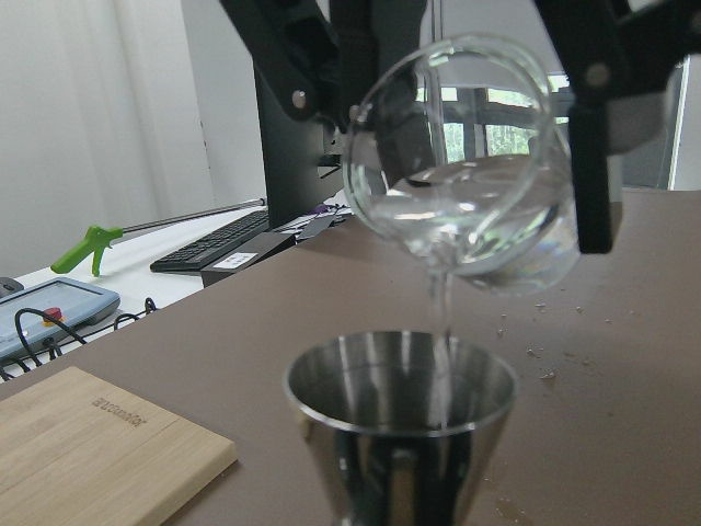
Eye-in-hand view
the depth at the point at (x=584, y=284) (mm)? 651 mm from the camera.
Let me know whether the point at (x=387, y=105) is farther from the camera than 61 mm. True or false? True.
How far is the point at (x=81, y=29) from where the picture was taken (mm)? Estimated at 2310 mm.
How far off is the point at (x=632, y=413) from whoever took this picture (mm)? Around 410 mm.
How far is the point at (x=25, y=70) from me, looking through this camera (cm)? That's 227.0 cm.
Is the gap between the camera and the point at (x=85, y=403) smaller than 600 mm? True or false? True.
